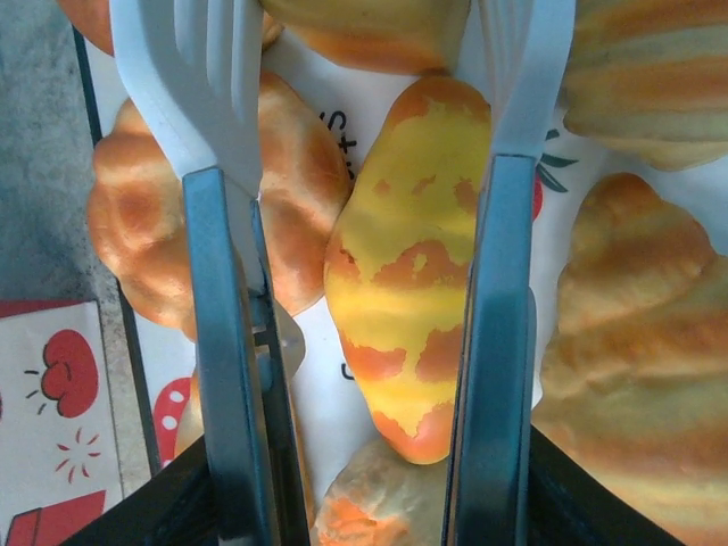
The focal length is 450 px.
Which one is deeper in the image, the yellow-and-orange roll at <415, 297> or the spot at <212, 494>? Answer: the yellow-and-orange roll at <415, 297>
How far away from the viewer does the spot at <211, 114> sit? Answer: 2.9 inches
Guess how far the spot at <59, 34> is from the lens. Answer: 8.2 inches
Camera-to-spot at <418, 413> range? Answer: 5.6 inches
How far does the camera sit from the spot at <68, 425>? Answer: 8.1 inches
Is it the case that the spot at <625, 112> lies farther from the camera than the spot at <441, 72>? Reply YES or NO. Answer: NO
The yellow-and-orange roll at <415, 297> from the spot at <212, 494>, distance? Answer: 3.2 inches
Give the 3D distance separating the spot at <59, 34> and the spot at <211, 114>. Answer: 7.8 inches
